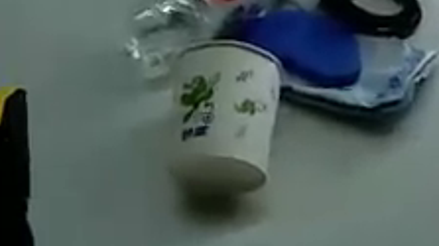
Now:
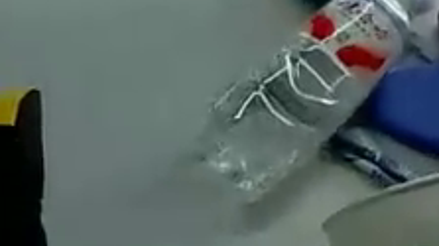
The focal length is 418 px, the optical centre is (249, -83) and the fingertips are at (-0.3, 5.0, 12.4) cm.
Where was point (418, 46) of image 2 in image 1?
[296, 0]
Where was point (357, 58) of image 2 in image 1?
out of view
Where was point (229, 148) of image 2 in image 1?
[147, 47]
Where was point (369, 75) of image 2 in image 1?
[225, 4]
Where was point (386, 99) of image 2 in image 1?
[256, 29]
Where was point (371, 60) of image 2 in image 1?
out of view
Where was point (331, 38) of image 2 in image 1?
out of view
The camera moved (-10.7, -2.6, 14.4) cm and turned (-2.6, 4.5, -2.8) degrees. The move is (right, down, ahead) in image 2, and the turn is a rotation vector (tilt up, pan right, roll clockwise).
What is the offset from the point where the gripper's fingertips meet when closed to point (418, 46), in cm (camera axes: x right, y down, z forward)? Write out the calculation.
In image 1: (296, 0)
Lens distortion: too large to triangulate
Depth ≈ 26.8 cm
Right of the camera ≈ 11.9 cm
Down from the camera ≈ 9.1 cm
Offset = (right, down, depth) - fingertips = (11.9, 9.1, 26.8) - (-0.3, 5.0, 12.4) = (12.2, 4.1, 14.4) cm
Would the fingertips close on that exact spot? no
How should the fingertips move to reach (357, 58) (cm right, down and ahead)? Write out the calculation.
In image 1: out of view, so can't triangulate
Depth ≈ 19.2 cm
Right of the camera ≈ 5.3 cm
Down from the camera ≈ 6.9 cm
Offset = (right, down, depth) - fingertips = (5.3, 6.9, 19.2) - (-0.3, 5.0, 12.4) = (5.6, 1.9, 6.8) cm
Would the fingertips close on that exact spot? no
